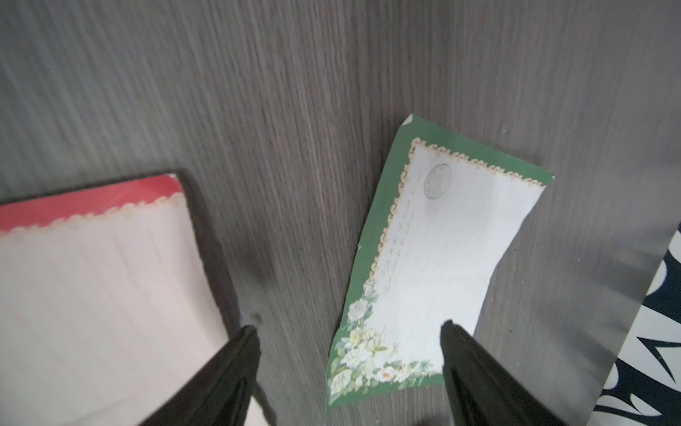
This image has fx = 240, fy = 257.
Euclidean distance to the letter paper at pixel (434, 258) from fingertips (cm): 7
